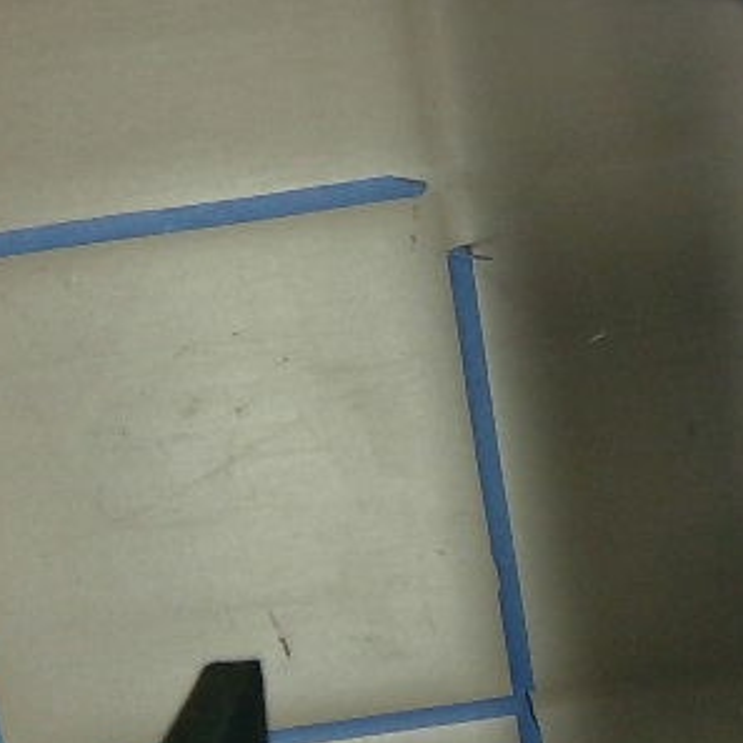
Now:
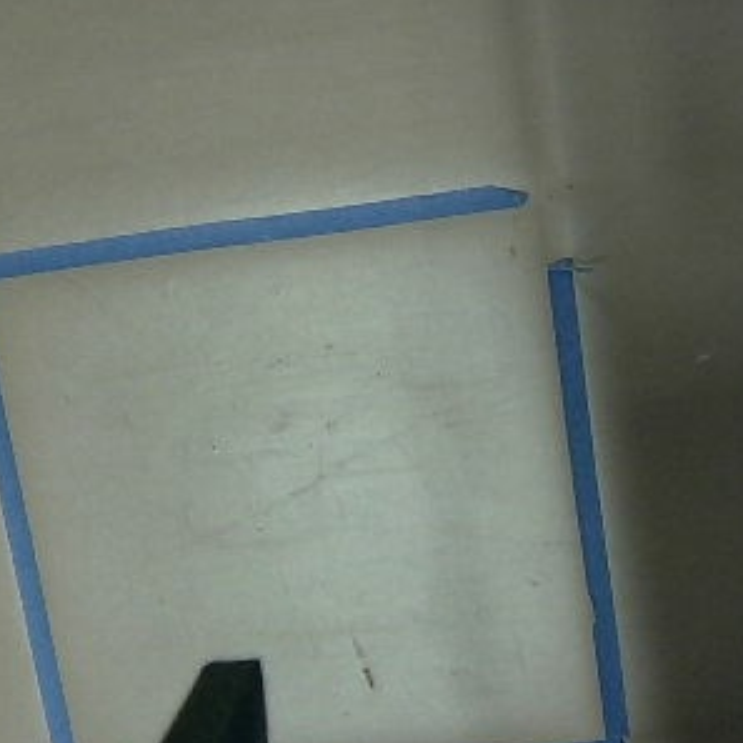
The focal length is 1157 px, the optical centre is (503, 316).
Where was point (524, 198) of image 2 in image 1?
[423, 188]
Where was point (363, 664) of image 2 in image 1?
[280, 634]
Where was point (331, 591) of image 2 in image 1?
[245, 567]
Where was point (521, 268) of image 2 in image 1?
[422, 255]
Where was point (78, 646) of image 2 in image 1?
out of view
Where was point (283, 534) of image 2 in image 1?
[197, 514]
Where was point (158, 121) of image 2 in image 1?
[55, 114]
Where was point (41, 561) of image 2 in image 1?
out of view
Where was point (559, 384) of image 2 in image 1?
[461, 365]
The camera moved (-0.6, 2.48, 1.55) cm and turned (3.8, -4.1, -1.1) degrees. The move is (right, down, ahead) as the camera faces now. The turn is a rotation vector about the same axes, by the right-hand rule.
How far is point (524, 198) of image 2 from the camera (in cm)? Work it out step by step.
Same point in image 1: (423, 188)
Lens distortion: small
Without the rotation = (423, 188) rotated by (-3.8, 4.1, 1.1) degrees = (508, 265)
Parallax in y = 265 - 198 = 67 px
Pixels from centre = 265 - 316 = -51 px
Depth = (focal length × move down - pixels from centre × move ahead) / parallax = (1157 × 2.48 - (-51) × 1.55) / 67 = (2869.36 - (-79.05)) / 67 = 2948.41 / 67 = 44.0 cm
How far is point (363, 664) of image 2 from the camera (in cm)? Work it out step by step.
Same point in image 1: (280, 634)
Lens distortion: small
Without the rotation = (280, 634) rotated by (-3.8, 4.1, 1.1) degrees = (354, 710)
Parallax in y = 710 - 664 = 46 px
Pixels from centre = 710 - 316 = 394 px
Depth = (focal length × move down - pixels from centre × move ahead) / parallax = (1157 × 2.48 - 394 × 1.55) / 46 = (2869.36 - 610.7) / 46 = 2258.66 / 46 = 49.1 cm
